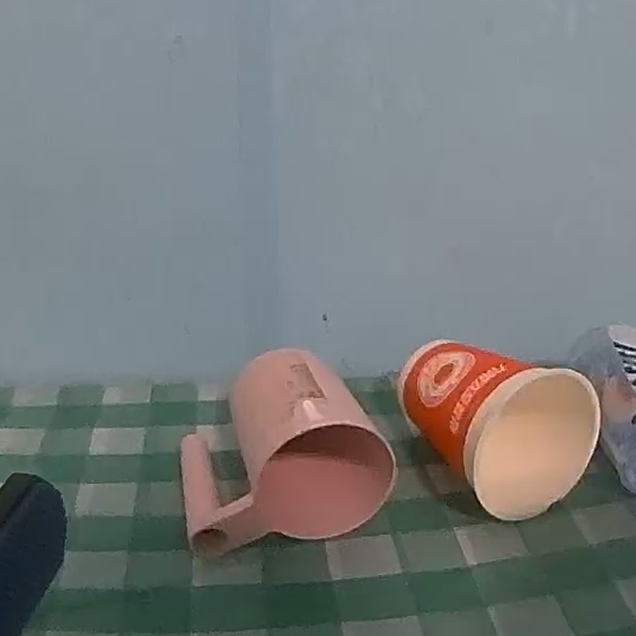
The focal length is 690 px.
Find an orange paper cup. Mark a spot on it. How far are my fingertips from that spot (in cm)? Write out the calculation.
Where the fingertips would meet: at (346, 449), depth ≈ 13.1 cm
Orange paper cup: at (519, 429), depth ≈ 36.2 cm
Forward = object depth - fingertip depth = 36.2 - 13.1 = 23.1 cm
Right of the fingertips ≈ 9.4 cm
Down from the fingertips ≈ 5.3 cm
Distance = √(forward² + right² + down²) = √(23.1² + 9.4² + 5.3²) = 25.5 cm
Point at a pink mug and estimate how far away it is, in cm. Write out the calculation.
Pixel: (318, 459)
Edge pixels: (270, 351), (297, 537)
Apparent size = √((297 - 270)² + (537 - 351)²) = 188 px
Actual size ≈ 10.2 cm
Distance = focal length × actual size / apparent size = 690 × 10.2 / 188 = 37.4 cm
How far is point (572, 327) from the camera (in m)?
0.51
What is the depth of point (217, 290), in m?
0.47
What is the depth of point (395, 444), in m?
0.42
